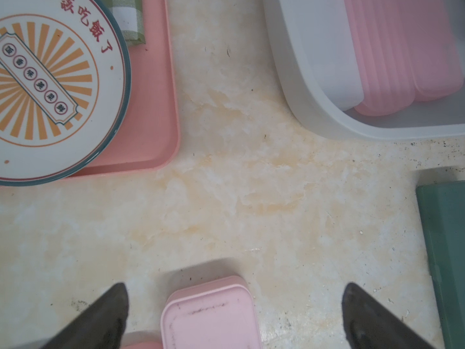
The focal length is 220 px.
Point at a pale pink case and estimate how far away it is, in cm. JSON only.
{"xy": [209, 318], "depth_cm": 20.3}
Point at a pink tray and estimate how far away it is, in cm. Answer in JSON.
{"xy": [144, 144], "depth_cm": 24.0}
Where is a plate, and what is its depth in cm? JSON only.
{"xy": [21, 63], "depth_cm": 21.9}
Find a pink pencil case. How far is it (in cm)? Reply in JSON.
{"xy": [398, 20], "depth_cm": 27.4}
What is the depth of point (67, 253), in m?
0.22
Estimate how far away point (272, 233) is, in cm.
24.7
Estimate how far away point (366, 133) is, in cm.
17.5
